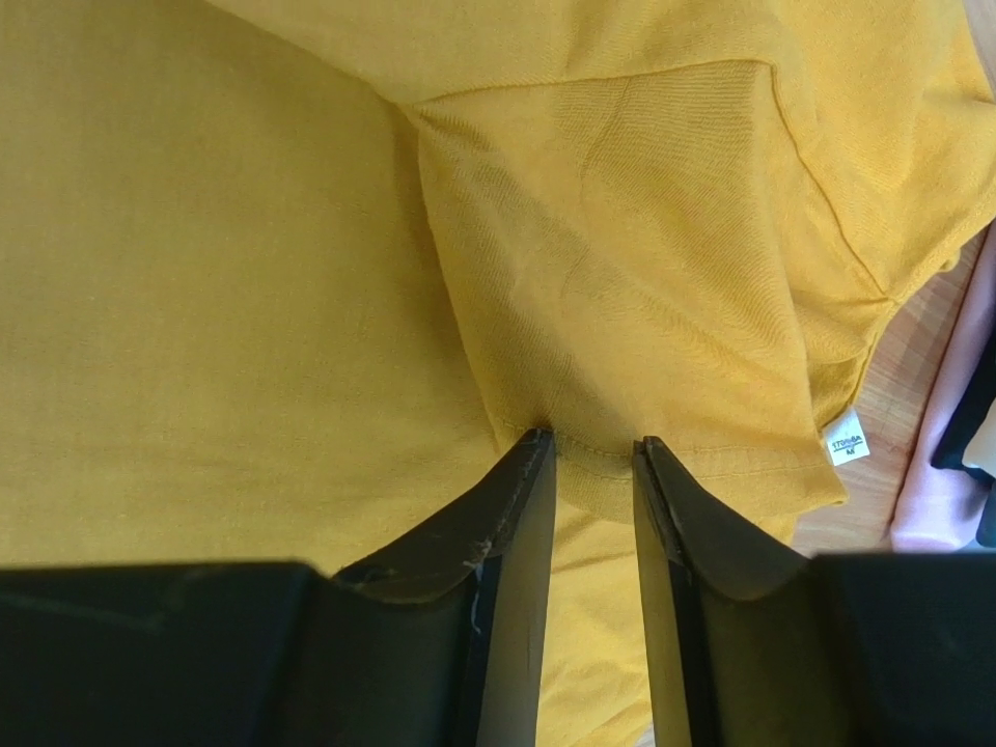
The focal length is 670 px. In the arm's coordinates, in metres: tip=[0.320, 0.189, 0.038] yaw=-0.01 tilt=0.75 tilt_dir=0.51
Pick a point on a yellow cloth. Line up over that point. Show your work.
Yellow cloth: at (355, 234)
Spot straight below the gripper: (578, 438)
Gap right in the picture ≈ -0.035 m
Gap up in the picture ≈ 0.051 m
Picture right, in the arm's axes = (cos(yaw), sin(yaw)) = (cos(-0.01), sin(-0.01)) = (1.000, -0.010)
Picture up, in the arm's axes = (-sin(yaw), cos(yaw)) = (0.010, 1.000)
Move = gap right * picture right + gap up * picture up = -0.035 * (1.000, -0.010) + 0.051 * (0.010, 1.000) = (-0.034, 0.051) m
Goal = tip + move = (0.320, 0.189) + (-0.034, 0.051) = (0.286, 0.240) m
Length of the move = sqrt((-0.034)^2 + 0.051^2) = 0.061 m
Lined up before moving (within 0.02 m)? 0.061 >= 0.02, so no
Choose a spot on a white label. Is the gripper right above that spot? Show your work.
White label: at (844, 437)
Spot straight below the gripper: (578, 438)
Gap right in the picture ≈ 0.117 m
Gap up in the picture ≈ -0.054 m
Picture right, in the arm's axes = (cos(yaw), sin(yaw)) = (cos(-0.01), sin(-0.01)) = (1.000, -0.010)
Picture up, in the arm's axes = (-sin(yaw), cos(yaw)) = (0.010, 1.000)
Move = gap right * picture right + gap up * picture up = 0.117 * (1.000, -0.010) + (-0.054) * (0.010, 1.000) = (0.116, -0.055) m
Goal = tip + move = (0.320, 0.189) + (0.116, -0.055) = (0.436, 0.134) m
Length of the move = sqrt(0.116^2 + (-0.055)^2) = 0.128 m
Lined up (within 0.02 m)? 0.128 >= 0.02, so no
